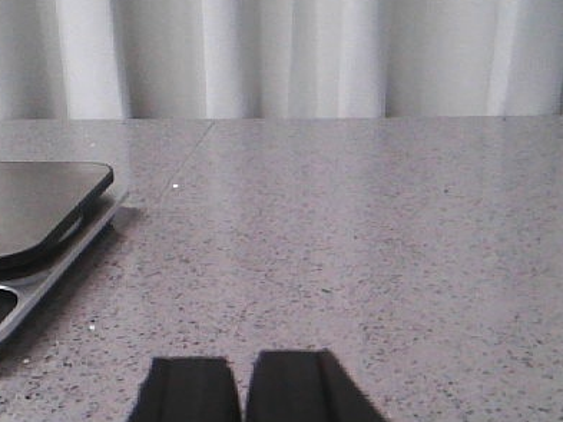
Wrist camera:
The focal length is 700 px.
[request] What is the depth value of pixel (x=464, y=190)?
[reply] about 51.6cm
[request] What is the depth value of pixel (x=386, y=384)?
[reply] about 30.3cm
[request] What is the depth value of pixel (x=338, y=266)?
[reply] about 40.4cm
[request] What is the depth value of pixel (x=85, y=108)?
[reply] about 75.5cm
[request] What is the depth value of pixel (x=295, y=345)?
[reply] about 32.7cm
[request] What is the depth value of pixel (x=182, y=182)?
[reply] about 54.3cm
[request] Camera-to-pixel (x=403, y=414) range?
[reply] about 28.2cm
